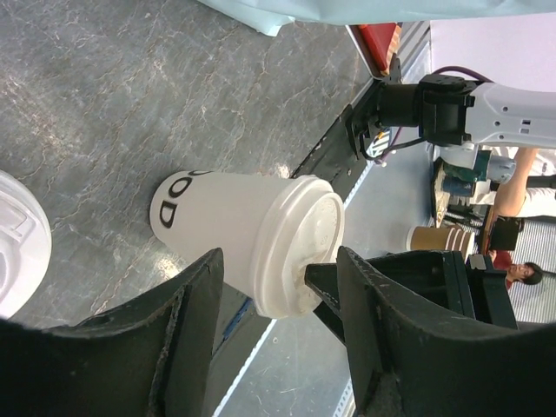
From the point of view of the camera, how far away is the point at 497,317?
0.156 m

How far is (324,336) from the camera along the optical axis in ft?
1.724

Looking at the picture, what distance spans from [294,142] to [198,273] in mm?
289

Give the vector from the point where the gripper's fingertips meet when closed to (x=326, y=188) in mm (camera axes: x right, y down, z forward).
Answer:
(27, -31, 51)

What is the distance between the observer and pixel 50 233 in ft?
0.644

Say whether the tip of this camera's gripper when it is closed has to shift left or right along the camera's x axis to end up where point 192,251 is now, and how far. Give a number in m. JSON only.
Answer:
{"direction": "left", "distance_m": 0.056}

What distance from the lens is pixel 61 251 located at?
0.202 metres

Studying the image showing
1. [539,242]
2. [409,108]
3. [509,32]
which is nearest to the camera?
[409,108]

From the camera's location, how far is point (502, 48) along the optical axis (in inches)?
25.99

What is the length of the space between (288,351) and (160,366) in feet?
1.324

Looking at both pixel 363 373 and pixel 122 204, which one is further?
pixel 122 204

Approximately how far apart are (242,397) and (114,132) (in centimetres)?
31.2

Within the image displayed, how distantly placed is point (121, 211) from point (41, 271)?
0.211 feet

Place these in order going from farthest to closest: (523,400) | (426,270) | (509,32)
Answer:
(509,32), (426,270), (523,400)

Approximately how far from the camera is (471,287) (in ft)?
0.561

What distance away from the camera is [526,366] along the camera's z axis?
3.8 centimetres

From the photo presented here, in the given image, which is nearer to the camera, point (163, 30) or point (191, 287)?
point (191, 287)

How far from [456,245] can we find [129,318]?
0.777m

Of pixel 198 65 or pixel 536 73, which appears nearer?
pixel 198 65

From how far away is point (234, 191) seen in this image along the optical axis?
20.2 cm

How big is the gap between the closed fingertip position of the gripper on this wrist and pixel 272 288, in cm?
3.7

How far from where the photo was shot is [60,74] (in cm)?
18.6

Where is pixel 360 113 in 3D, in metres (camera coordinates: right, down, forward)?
(0.108, -0.135, 0.477)

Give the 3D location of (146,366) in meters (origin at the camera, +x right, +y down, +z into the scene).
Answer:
(-0.026, 0.030, 0.064)

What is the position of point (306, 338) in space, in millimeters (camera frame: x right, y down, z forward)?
(33, 181, 476)

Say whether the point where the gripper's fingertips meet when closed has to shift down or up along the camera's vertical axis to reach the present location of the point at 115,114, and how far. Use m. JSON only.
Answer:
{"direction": "up", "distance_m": 0.079}

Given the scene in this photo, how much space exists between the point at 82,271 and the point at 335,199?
0.166 meters
